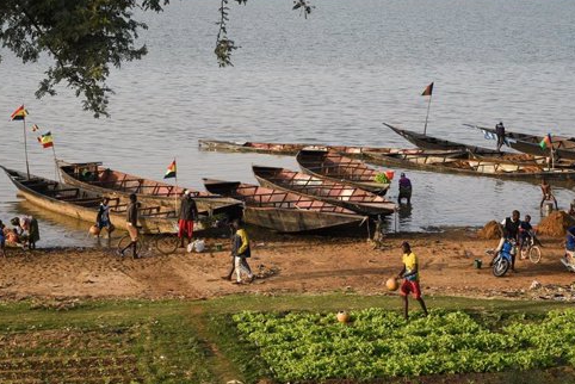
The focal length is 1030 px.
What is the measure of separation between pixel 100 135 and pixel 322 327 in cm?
3861

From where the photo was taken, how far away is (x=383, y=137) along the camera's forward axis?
5800cm

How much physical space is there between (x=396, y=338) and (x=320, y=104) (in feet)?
172

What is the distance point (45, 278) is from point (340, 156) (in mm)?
17949

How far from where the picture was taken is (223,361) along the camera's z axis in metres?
17.9

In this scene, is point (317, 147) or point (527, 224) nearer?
point (527, 224)

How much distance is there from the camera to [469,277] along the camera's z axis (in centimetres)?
2552

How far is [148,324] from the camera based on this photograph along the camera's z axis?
20.3 meters

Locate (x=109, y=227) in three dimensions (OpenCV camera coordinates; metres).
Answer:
(-5.21, 1.03, 30.25)

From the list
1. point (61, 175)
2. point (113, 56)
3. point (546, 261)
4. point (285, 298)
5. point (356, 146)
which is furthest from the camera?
point (356, 146)

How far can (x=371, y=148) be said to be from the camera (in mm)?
48892

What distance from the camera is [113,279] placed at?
25.5m

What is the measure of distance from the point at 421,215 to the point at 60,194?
12.9 metres

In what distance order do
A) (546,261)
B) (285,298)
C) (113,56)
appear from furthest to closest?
1. (546,261)
2. (285,298)
3. (113,56)

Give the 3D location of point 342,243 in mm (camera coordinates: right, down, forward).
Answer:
(1652, 1545, 30652)

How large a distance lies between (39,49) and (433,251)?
50.9ft

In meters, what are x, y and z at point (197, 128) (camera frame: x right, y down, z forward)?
(-5.21, -3.69, 59.93)

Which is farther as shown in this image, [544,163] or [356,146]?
[356,146]

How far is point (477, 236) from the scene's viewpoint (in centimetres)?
3213

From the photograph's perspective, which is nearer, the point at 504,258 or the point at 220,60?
the point at 220,60

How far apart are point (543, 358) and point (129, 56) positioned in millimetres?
8793

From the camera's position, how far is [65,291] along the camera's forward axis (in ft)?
79.6

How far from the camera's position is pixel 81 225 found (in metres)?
34.5
